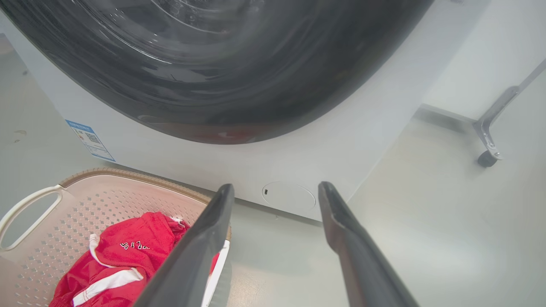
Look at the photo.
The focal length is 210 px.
i need the depth for point (250, 222)
Reply in plain English.

The distance from the camera to point (250, 222) is 46.8cm.

How far does the camera sit from point (75, 146)? Reply in plain English.

In camera coordinates, point (75, 146) has a depth of 54.3cm.

How far apart, point to point, are point (75, 146) and point (397, 16)? Reply in plain English.

The actual distance between point (75, 146) and point (397, 16) is close to 73.3cm.

which of point (362, 49) and point (397, 16) does the camera see from farther away
Reply in plain English.

Between point (362, 49) and point (397, 16), the one lying at greater depth is point (362, 49).

How far apart are point (152, 201) and point (362, 49) in real space, point to point? Reply in plain English.

The estimated distance from point (362, 49) to point (152, 201) is 40.0cm.

Estimate the distance between the camera and point (96, 160). Reply in plain English.

The depth at point (96, 160) is 52.1cm.

what is distance of point (152, 201) to the camera
Reply in plain English.

The camera is separated from point (152, 201) by 38.6cm.

Looking at this photo, what's the depth of point (409, 92)? Reply in plain English.

The camera is separated from point (409, 92) by 21.1cm.

